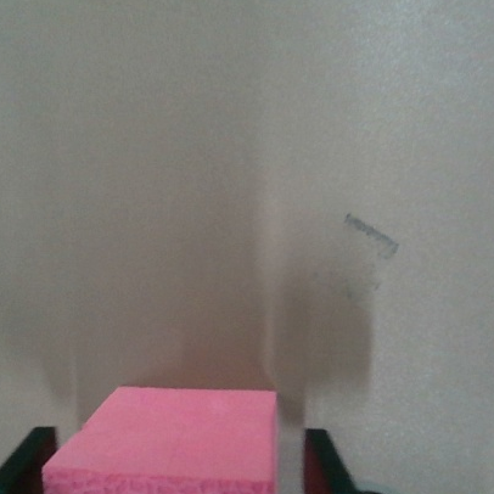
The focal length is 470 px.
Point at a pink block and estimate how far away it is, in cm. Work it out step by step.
Position in the image: (163, 483)
Opposite edges: (44, 478), (274, 478)
Size in pixels = 274 − 44 = 230 px
Actual size ≈ 5.6 cm
Distance = focal length × actual size / size in pixels = 470 × 5.6 / 230 = 11.4 cm
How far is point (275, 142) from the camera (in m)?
0.156
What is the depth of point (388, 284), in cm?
15.7
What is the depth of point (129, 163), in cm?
16.4
